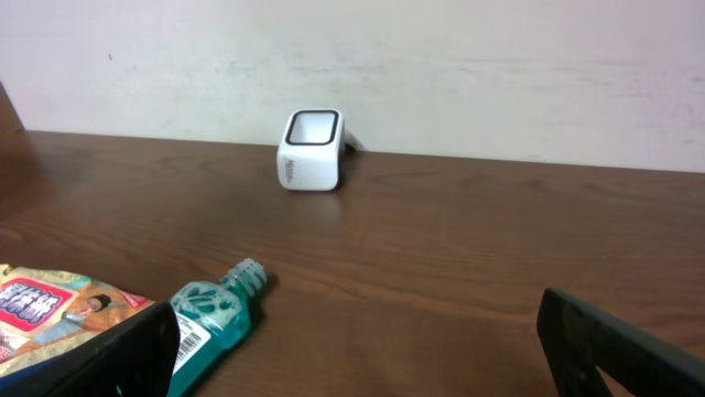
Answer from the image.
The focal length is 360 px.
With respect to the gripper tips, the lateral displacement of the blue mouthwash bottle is 112 mm left.
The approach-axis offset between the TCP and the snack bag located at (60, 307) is 156 mm.
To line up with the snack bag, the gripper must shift left.
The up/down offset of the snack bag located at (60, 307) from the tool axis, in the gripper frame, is 135 mm down.
